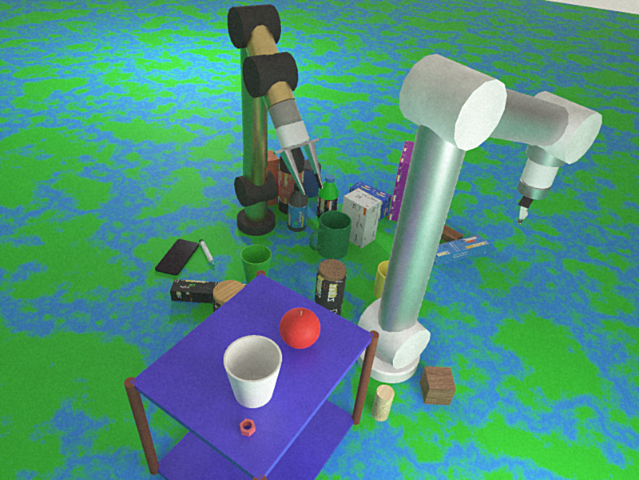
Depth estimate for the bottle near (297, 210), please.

1.44 m

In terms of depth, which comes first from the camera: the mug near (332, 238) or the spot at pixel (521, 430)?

the spot at pixel (521, 430)

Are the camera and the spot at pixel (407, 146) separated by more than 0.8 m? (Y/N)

Y

